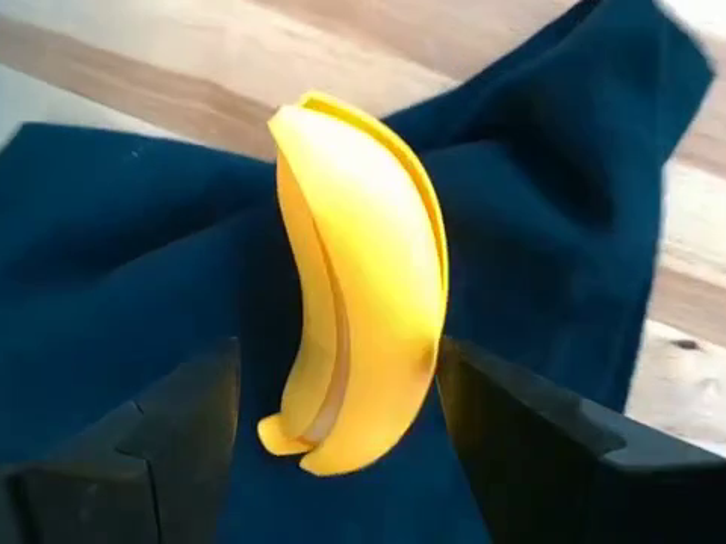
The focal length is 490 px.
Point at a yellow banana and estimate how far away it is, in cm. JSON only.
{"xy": [357, 198], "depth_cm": 10.2}
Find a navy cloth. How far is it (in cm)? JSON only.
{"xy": [123, 259], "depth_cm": 14.4}
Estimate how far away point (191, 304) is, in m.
0.139
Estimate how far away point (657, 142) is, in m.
0.119
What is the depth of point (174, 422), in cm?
6.7
